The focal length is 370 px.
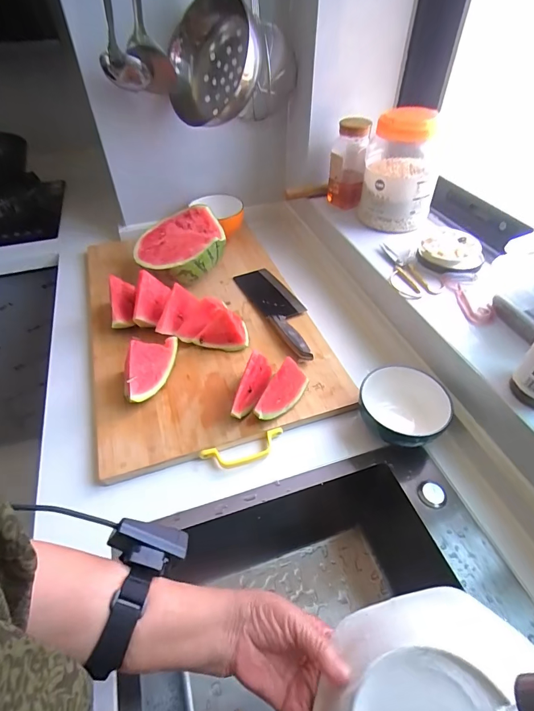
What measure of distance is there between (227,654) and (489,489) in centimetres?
37.5

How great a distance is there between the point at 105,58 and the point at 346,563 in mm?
1006

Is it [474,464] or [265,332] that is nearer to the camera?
[474,464]

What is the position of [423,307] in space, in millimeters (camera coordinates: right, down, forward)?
(257, -79, 615)

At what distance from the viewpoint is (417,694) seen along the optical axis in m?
0.266

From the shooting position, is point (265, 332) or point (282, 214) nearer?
point (265, 332)

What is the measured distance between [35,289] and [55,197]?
27.7 centimetres

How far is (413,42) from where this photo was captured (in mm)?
719

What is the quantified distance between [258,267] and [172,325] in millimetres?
266

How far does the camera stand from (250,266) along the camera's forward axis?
819mm

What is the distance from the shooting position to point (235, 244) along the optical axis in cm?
90.7

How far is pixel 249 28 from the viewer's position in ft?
1.899

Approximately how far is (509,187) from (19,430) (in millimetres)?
1628

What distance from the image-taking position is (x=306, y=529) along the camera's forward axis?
0.582m

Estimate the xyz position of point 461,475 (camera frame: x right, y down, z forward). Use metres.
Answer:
(0.268, 0.166, 0.514)

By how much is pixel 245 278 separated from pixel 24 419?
0.900 m

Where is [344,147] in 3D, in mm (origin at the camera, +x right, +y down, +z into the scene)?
(162, -436, 784)

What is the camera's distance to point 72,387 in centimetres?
61.4

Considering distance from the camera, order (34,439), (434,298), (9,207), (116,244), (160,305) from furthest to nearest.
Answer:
(34,439) → (9,207) → (116,244) → (160,305) → (434,298)

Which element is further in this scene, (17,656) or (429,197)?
(429,197)

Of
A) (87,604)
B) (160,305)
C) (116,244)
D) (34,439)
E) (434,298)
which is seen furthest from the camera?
(34,439)

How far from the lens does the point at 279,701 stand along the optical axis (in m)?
0.314

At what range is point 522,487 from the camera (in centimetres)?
47.0
